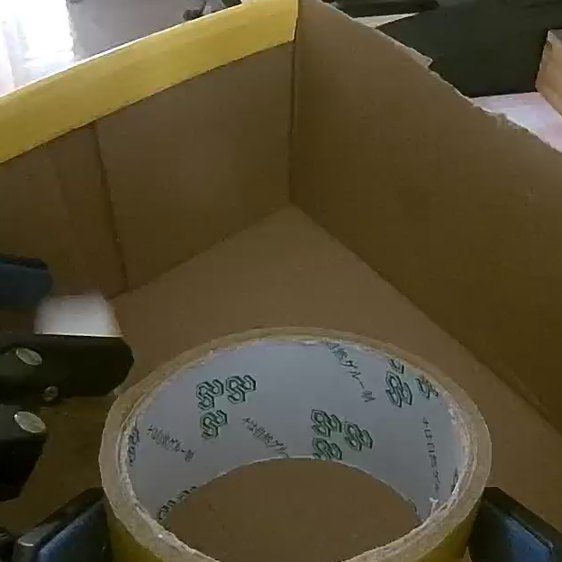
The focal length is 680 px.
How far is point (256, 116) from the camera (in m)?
0.276
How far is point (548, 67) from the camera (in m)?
0.395
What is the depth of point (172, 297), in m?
0.299
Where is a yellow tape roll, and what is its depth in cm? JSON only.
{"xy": [241, 400], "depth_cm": 16.0}
